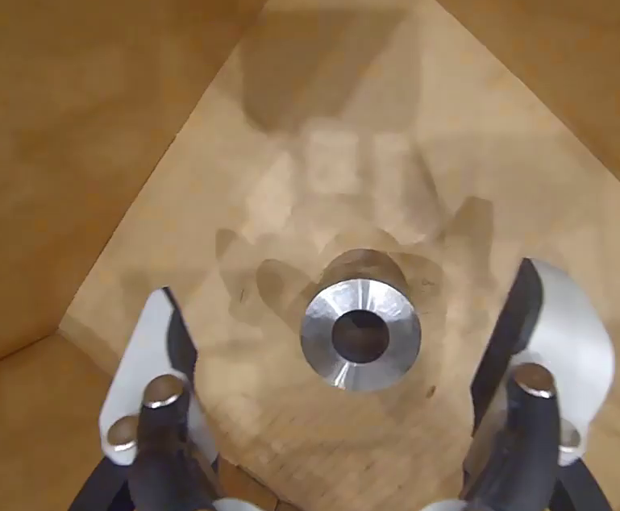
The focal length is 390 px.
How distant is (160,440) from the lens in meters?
0.08

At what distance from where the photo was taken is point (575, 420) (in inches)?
2.69

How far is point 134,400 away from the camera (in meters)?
0.10

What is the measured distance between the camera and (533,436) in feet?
0.21

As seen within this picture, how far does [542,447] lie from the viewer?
0.06 meters
